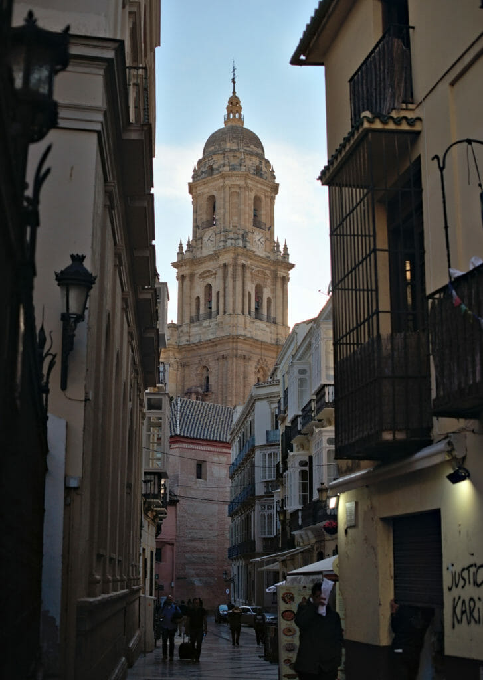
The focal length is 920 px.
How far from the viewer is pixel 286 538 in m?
43.3

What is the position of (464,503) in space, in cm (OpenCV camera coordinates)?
(230, 169, 952)

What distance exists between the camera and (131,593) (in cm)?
1928

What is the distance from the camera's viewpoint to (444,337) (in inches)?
358

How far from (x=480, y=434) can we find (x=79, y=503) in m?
4.03

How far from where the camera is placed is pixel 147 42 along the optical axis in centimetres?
1938

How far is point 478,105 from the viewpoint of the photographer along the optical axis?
32.4 feet

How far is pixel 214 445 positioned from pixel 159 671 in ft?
176

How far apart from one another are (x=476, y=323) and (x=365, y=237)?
13.2 ft

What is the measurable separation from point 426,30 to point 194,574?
59.4m

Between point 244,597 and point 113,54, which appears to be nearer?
point 113,54

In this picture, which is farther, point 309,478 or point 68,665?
point 309,478

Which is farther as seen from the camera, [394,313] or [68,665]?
[394,313]

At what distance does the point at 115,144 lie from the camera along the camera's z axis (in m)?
11.6

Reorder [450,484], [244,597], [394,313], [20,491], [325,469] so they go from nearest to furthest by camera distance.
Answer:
[20,491]
[450,484]
[394,313]
[325,469]
[244,597]

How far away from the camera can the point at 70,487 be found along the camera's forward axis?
29.1 ft

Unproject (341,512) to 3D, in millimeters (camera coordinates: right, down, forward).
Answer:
(1516, 2616, 13930)

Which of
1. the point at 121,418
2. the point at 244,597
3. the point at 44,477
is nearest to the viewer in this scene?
the point at 44,477

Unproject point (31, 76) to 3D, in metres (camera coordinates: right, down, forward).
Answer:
(-0.88, -1.10, 3.85)

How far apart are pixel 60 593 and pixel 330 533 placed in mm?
8322

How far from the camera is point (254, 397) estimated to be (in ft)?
182

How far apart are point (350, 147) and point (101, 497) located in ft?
18.0

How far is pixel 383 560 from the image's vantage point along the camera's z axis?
11984 mm
